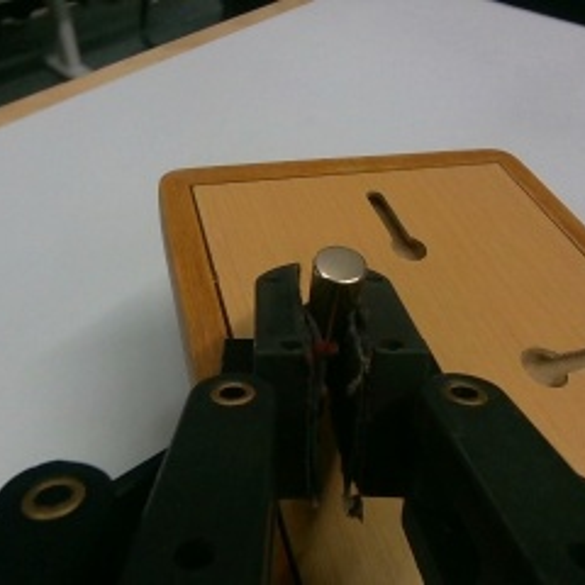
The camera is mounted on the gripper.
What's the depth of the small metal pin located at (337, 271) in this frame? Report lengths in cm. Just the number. 9
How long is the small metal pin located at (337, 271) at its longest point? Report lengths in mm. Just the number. 16
